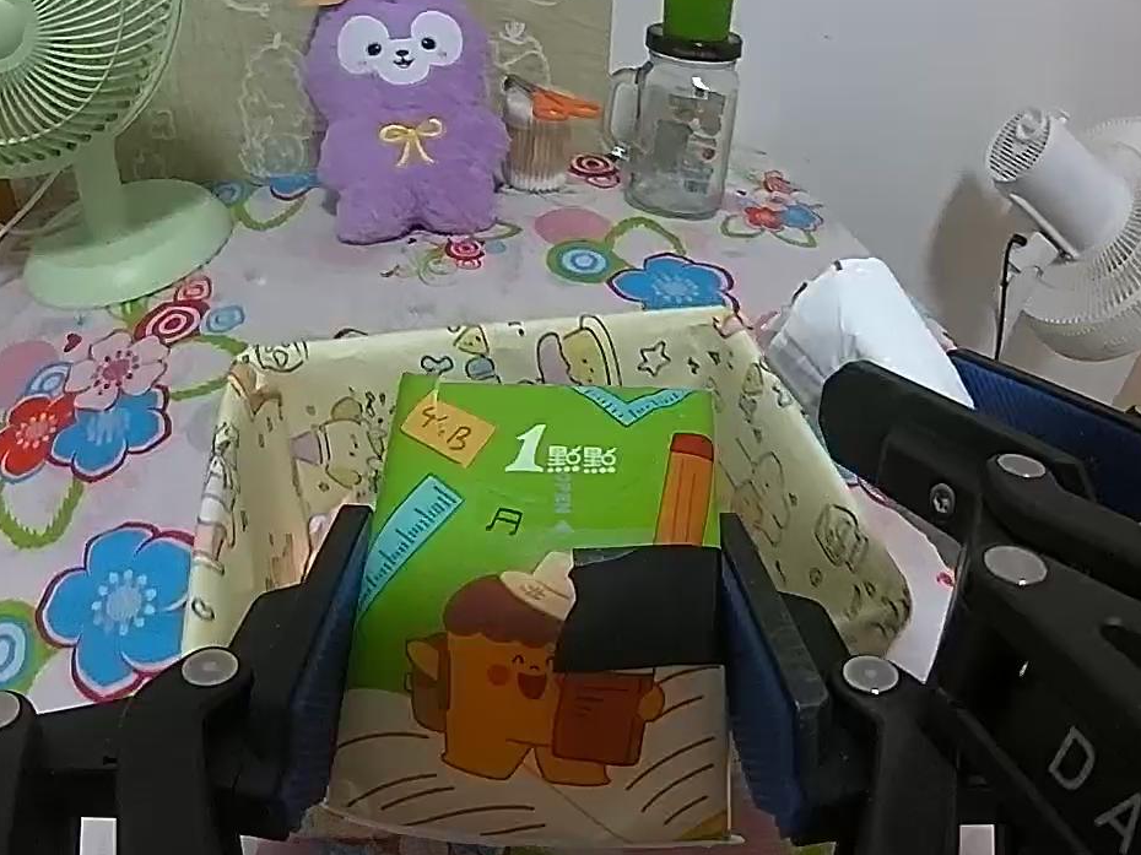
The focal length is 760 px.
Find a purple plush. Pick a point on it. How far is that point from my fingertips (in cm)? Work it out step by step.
Where the fingertips would meet: at (531, 526), depth ≈ 13.1 cm
Purple plush: at (412, 150), depth ≈ 51.0 cm
Ahead = object depth − fingertip depth = 51.0 − 13.1 = 37.9 cm
Right of the fingertips ≈ -8.3 cm
Down from the fingertips ≈ -16.0 cm
Distance = √(ahead² + right² + down²) = √(37.9² + (-8.3)² + (-16.0)²) = 42.0 cm
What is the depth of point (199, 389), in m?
0.400
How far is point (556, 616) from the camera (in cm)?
9.5
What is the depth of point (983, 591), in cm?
6.0
